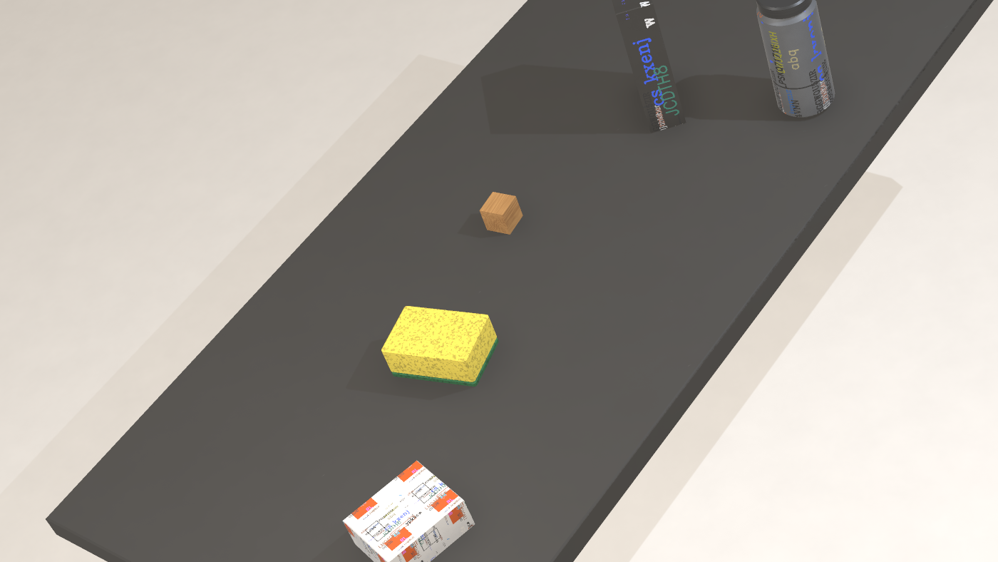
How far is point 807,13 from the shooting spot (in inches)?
76.70

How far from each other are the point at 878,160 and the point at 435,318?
3.758ft

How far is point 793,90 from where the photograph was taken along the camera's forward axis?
6.587 ft

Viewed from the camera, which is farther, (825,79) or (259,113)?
(259,113)

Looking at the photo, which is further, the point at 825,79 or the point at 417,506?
the point at 825,79

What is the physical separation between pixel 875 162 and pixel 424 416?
47.01 inches

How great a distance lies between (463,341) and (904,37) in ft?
1.993

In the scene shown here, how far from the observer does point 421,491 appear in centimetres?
177.0

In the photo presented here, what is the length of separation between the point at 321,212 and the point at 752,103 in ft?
3.917

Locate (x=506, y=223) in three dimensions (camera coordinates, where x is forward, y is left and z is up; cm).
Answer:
(202.9, -0.8, 6.0)

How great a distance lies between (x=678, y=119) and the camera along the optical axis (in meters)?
2.081

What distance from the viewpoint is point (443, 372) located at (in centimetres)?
189.8

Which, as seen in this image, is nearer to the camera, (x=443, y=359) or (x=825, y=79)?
(x=443, y=359)

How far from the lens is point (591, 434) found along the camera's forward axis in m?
1.812

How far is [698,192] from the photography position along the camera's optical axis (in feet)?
6.576

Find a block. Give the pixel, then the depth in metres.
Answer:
[501, 212], 2.022 metres

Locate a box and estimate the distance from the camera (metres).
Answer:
(409, 518), 1.751 metres

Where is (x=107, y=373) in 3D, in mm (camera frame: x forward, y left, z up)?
(2999, 610, -144)

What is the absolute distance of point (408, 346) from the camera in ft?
6.247
